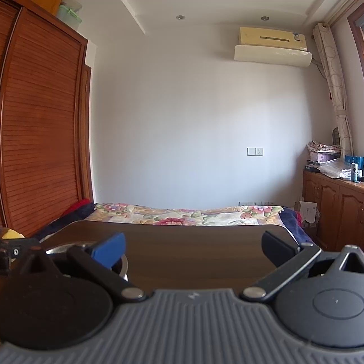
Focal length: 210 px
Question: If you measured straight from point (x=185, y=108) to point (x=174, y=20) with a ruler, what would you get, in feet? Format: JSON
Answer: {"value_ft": 3.6}

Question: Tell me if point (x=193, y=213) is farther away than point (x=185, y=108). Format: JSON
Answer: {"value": false}

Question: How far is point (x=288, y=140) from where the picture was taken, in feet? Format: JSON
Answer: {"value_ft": 6.5}

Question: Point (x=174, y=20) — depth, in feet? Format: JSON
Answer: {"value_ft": 5.9}

